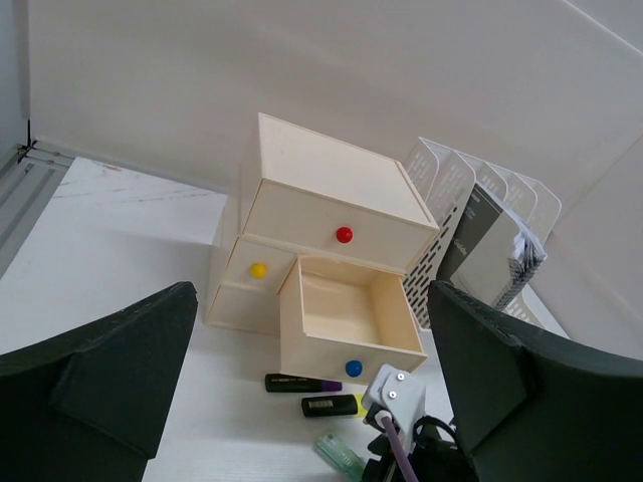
lens-to-point at column 170, row 20 distance - 23 in
which nearer the point at column 221, row 264 vs the point at column 127, row 209 - the point at column 221, row 264
more distant of the point at column 467, row 45 / the point at column 38, row 439 - the point at column 467, row 45
